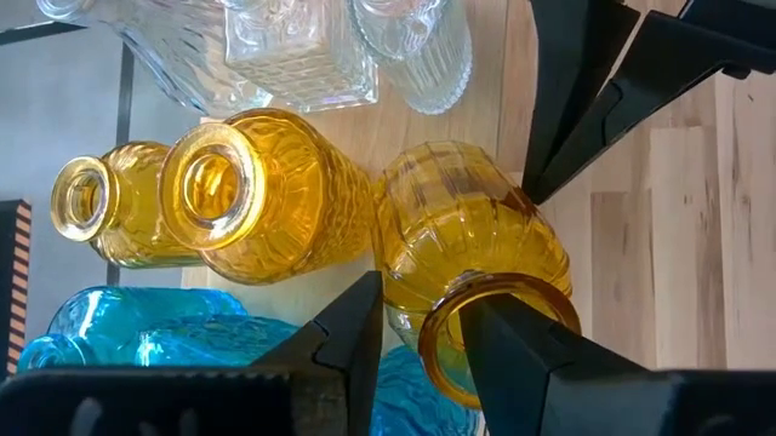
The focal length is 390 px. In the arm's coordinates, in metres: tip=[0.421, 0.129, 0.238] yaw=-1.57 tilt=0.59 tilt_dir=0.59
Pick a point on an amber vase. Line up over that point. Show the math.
Amber vase: at (467, 244)
Spot straight below the gripper: (426, 289)
Gap right in the picture: about 0.013 m
Gap up in the picture: about 0.012 m
Picture right, in the arm's axes = (cos(yaw), sin(yaw)) = (cos(-1.57), sin(-1.57)) = (0.001, -1.000)
Picture up, in the arm's axes = (-sin(yaw), cos(yaw)) = (1.000, 0.001)
Move = gap right * picture right + gap up * picture up = 0.013 * (0.001, -1.000) + 0.012 * (1.000, 0.001) = (0.012, -0.013) m
Target = tip + move = (0.421, 0.129) + (0.012, -0.013) = (0.433, 0.116) m
Length of the move = sqrt(0.012^2 + (-0.013)^2) = 0.018 m
Lined up already (within 0.02 m)? 0.018 < 0.02, so yes
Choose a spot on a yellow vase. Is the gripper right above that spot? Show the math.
Yellow vase: at (264, 200)
Spot straight below the gripper: (426, 289)
Gap right in the picture: about -0.054 m
Gap up in the picture: about 0.029 m
Picture right, in the arm's axes = (cos(yaw), sin(yaw)) = (cos(-1.57), sin(-1.57)) = (0.001, -1.000)
Picture up, in the arm's axes = (-sin(yaw), cos(yaw)) = (1.000, 0.001)
Move = gap right * picture right + gap up * picture up = -0.054 * (0.001, -1.000) + 0.029 * (1.000, 0.001) = (0.029, 0.054) m
Target = tip + move = (0.421, 0.129) + (0.029, 0.054) = (0.450, 0.183) m
Length of the move = sqrt(0.029^2 + 0.054^2) = 0.061 m
Lined up (within 0.02 m)? 0.061 >= 0.02, so no
